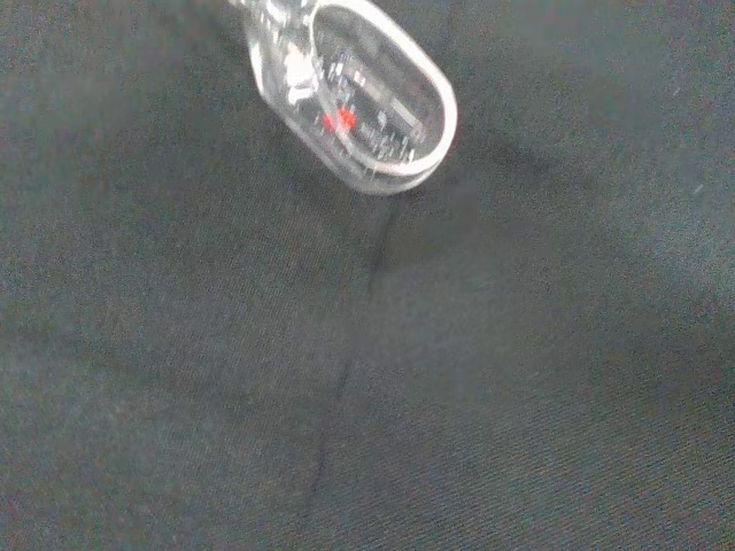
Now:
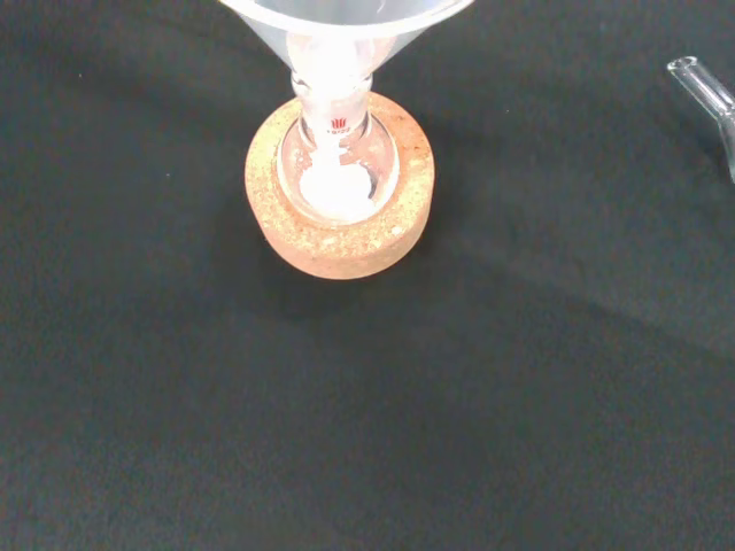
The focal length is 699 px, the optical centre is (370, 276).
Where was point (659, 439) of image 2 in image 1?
out of view
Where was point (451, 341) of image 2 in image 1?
out of view
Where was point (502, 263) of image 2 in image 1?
out of view
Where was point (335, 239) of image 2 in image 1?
out of view
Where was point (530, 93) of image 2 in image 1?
out of view
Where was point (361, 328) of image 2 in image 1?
out of view
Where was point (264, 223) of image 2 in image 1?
out of view
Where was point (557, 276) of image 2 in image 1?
out of view
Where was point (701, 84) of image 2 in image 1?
out of view
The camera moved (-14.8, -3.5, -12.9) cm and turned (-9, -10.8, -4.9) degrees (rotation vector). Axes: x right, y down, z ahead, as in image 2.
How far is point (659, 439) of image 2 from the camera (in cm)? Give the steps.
In image 1: out of view, so can't triangulate
Depth ≈ 28.3 cm
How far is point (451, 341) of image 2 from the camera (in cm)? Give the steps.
In image 1: out of view, so can't triangulate
Depth ≈ 29.5 cm
